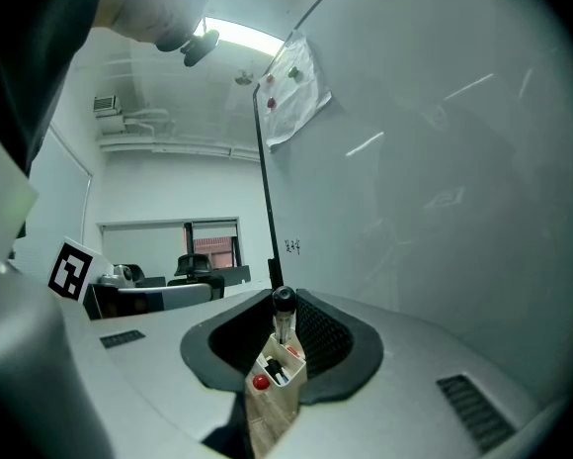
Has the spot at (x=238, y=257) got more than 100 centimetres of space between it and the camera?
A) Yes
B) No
A) Yes
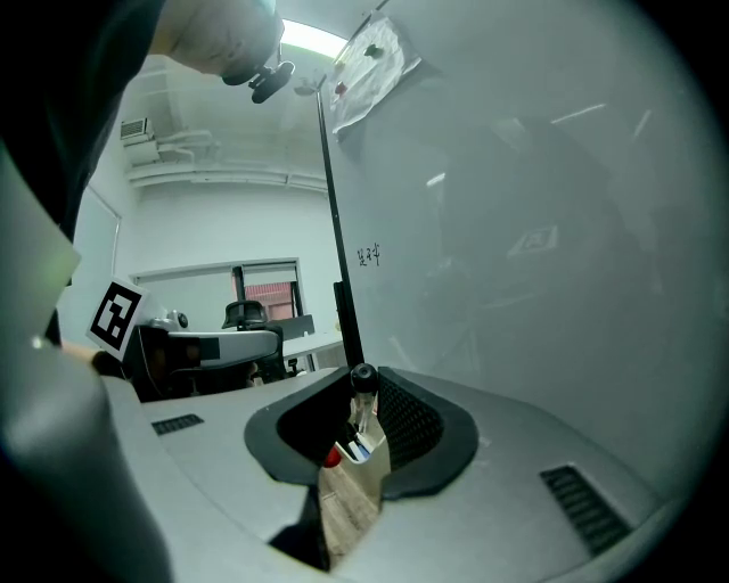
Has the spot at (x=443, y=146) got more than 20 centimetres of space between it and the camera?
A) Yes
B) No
B) No
